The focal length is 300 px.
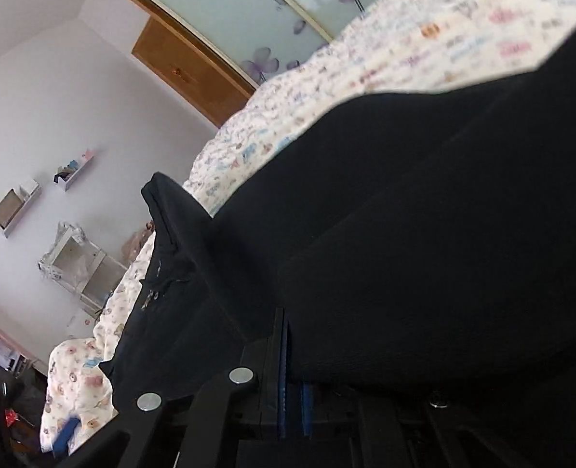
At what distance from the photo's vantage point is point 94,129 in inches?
89.13

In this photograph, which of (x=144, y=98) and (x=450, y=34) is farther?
(x=144, y=98)

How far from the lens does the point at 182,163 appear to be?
2.923m

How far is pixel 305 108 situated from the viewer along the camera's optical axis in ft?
1.605

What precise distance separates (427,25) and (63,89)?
3.194 meters

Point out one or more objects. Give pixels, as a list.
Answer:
- pants (462,227)

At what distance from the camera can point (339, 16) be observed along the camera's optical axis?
1626 mm

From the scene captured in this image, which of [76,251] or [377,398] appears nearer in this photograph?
[377,398]

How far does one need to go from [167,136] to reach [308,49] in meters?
1.763

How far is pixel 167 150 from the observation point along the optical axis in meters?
2.834

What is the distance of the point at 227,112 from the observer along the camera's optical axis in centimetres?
309.1

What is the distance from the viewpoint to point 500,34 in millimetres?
171

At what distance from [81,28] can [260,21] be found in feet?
8.208

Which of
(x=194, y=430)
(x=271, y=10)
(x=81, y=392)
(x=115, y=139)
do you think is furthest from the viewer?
(x=115, y=139)

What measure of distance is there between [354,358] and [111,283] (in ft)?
7.459

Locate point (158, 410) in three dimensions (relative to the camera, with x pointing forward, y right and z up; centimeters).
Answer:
(6.0, -3.3, -4.4)

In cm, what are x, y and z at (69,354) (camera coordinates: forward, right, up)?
(45.4, -45.6, -24.6)

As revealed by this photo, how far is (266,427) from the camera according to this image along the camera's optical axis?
0.062 meters
